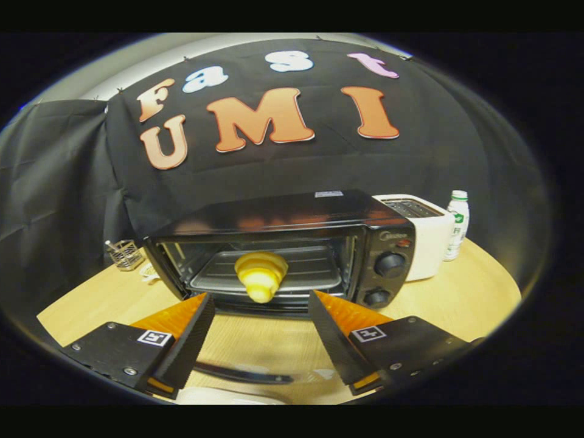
**Depth to the yellow pastry @ x=260, y=275, please.**
241 millimetres

**Guess how far the white toaster @ x=427, y=237 is from the lens.**
255 millimetres

**Please tell me the depth of the surface at x=370, y=100 as seen from the camera.**
645 millimetres

**Report the depth value at the surface at x=143, y=121.**
755 millimetres

**The surface at x=252, y=187 — depth?**
874 millimetres

**Say the depth of the surface at x=280, y=316.**
251 millimetres

